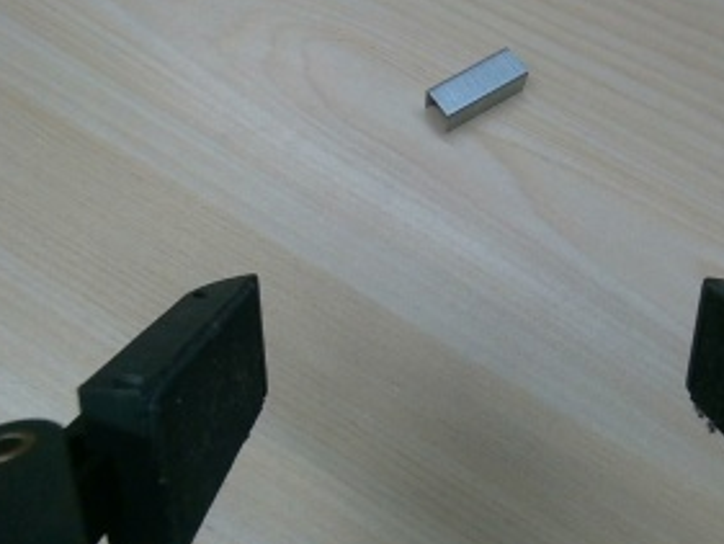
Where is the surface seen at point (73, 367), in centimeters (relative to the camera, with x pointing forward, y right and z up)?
(17.3, -8.3, -2.8)

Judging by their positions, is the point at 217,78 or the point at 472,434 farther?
the point at 217,78

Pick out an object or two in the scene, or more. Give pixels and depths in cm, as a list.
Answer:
- staple strip [475, 88]: 18.3 cm

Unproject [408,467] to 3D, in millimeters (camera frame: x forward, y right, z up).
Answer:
(156, 13, -55)

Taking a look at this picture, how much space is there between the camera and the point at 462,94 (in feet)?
0.597

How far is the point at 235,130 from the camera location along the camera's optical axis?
0.195 meters

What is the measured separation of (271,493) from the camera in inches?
6.20

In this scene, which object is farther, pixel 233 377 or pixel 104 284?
pixel 104 284

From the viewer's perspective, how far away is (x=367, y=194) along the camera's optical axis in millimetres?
184

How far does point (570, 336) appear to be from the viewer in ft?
0.536

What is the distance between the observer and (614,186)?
17.8 cm

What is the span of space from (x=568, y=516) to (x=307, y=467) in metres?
0.073

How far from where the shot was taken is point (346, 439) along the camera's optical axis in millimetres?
160

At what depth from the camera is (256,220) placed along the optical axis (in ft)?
0.603

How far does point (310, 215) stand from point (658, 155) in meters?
0.119

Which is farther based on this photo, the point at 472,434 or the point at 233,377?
the point at 472,434

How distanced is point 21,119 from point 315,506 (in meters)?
0.160

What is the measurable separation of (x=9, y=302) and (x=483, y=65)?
0.546 ft
